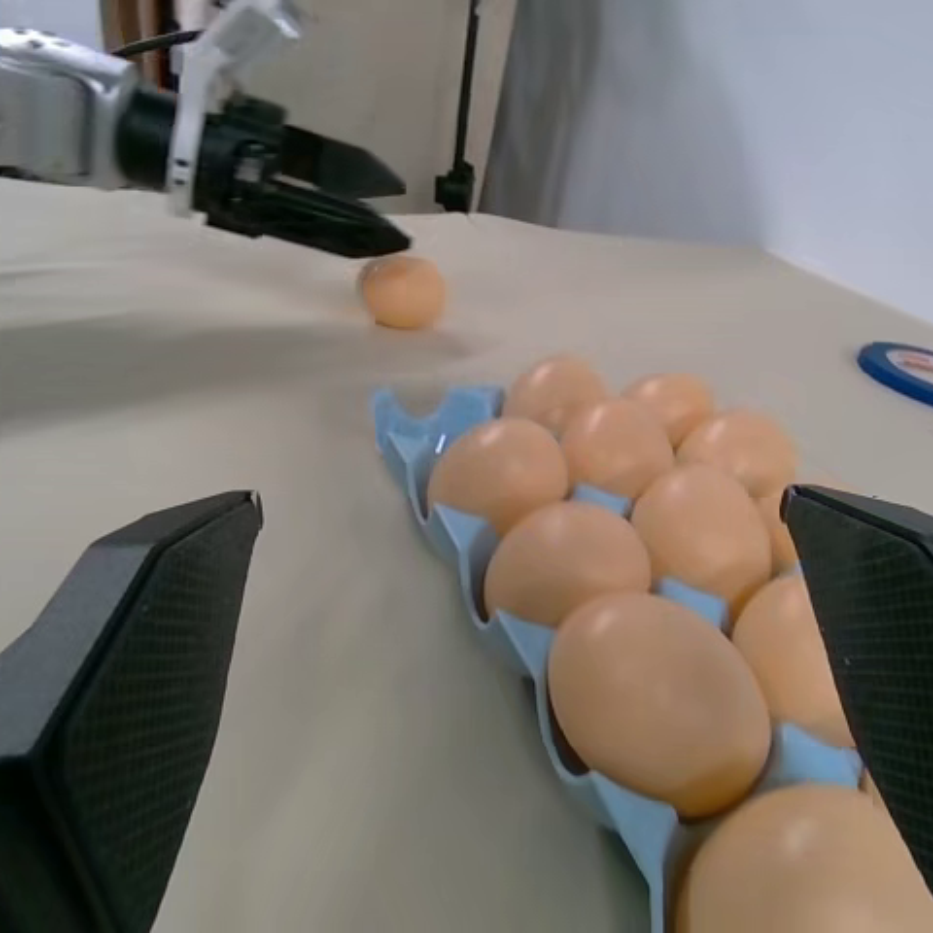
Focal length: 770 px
What's the tan egg @ (x=657, y=700)'s width? Answer in cm. Roughly is fine.
=> 5 cm.
How far is the tan egg @ (x=657, y=700) from the light blue egg carton @ (x=411, y=442)? Answer in cm. Roughly is fine.
=> 14 cm.
Farther one, the light blue egg carton @ (x=411, y=442) or the tan egg @ (x=657, y=700)?
=> The light blue egg carton.
